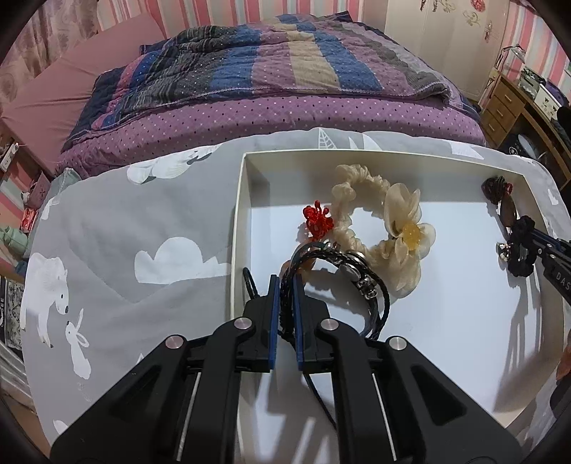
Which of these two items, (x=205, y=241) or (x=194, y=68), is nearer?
(x=205, y=241)

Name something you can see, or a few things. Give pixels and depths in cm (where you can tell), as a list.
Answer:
- cream flower scrunchie (393,221): 12.2 cm
- pink headboard panel (64,96)
- black braided bracelet (370,286)
- white shallow box (238,214): 12.3 cm
- red knot charm (317,219): 13.8 cm

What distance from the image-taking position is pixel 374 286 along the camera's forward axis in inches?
4.62

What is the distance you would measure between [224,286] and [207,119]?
0.720 meters

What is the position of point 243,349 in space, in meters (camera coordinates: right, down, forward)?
(-0.014, 0.042, 0.067)

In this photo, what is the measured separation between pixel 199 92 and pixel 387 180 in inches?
32.02

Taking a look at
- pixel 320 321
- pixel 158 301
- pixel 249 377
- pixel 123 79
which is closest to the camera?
pixel 320 321

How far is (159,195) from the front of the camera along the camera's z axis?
6.58 inches

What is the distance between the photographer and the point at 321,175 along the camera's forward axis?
155 millimetres

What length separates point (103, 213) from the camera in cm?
16.1

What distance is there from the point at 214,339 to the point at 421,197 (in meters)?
0.181

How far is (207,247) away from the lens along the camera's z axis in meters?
0.147

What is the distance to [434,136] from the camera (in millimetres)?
691

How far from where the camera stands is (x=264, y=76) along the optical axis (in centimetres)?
67.7

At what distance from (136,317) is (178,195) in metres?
0.103

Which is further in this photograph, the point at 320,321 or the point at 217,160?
the point at 217,160

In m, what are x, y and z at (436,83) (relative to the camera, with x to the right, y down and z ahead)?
(0.620, -0.590, 0.594)

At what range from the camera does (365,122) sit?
2.208 ft
